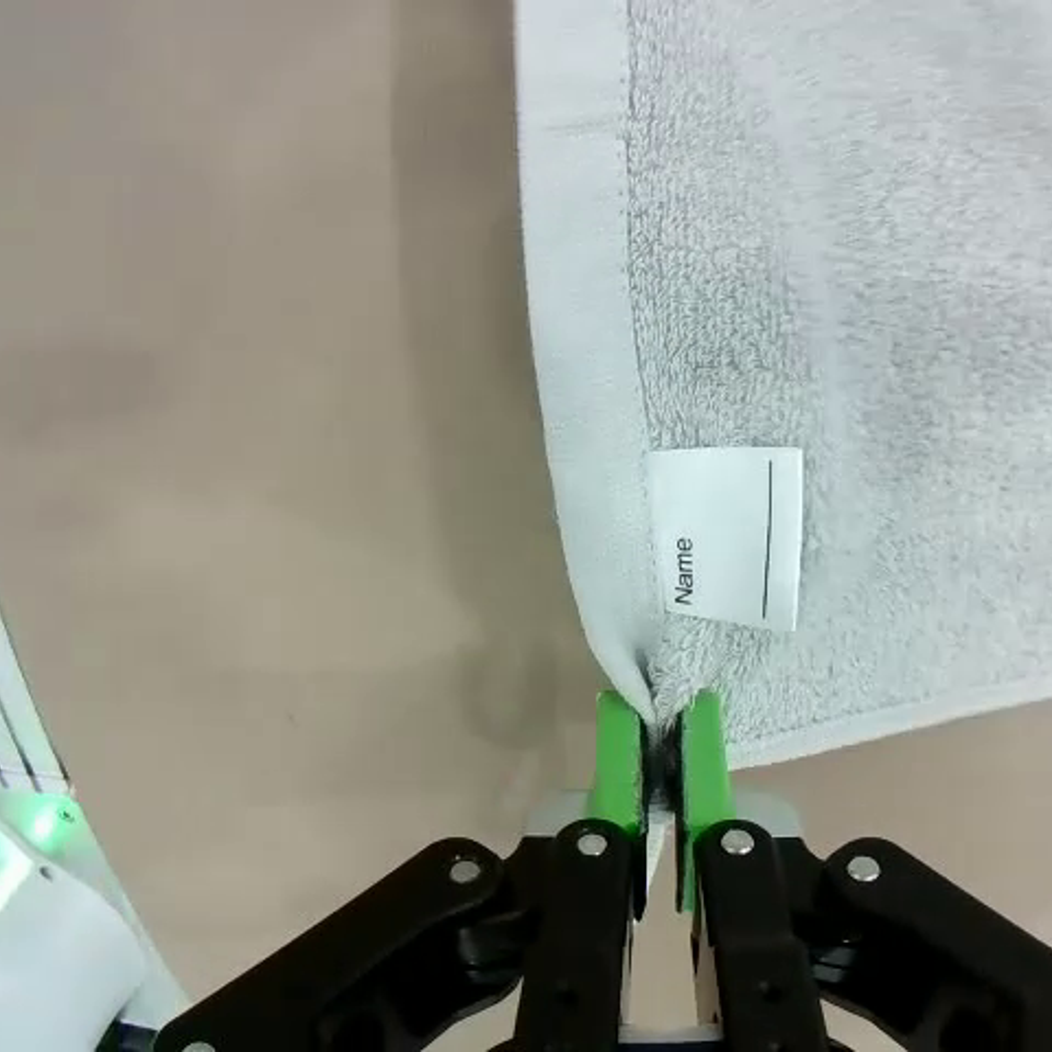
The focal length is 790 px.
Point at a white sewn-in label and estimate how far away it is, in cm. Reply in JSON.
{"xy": [728, 538], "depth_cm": 15.5}
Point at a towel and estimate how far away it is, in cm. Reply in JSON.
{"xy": [980, 329], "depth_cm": 14.4}
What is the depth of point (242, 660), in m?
0.18
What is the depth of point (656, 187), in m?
0.13
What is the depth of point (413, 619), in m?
0.18
